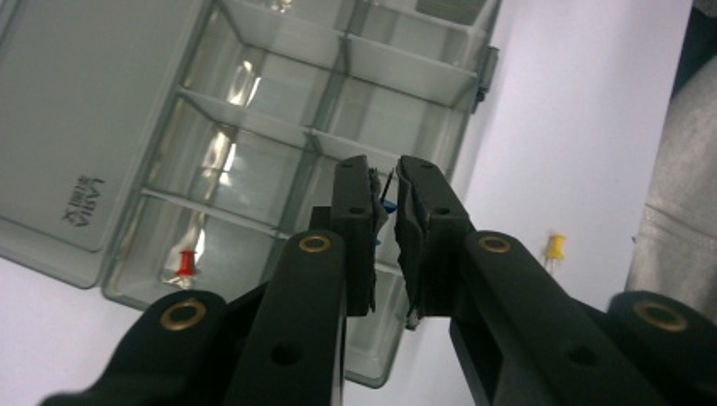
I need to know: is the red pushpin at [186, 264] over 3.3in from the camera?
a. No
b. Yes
b
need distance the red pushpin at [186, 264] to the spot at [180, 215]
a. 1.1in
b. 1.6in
a
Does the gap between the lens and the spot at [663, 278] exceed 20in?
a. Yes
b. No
b
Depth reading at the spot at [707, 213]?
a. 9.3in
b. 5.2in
a
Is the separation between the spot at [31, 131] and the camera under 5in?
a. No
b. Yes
a
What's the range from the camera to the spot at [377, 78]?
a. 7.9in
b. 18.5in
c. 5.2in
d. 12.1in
a
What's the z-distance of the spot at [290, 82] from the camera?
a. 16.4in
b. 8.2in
b
